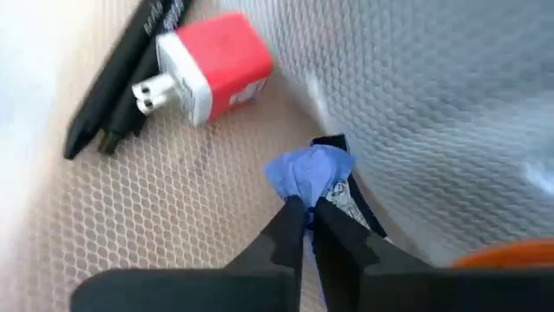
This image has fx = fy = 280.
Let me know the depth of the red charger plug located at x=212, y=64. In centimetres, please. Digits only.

12

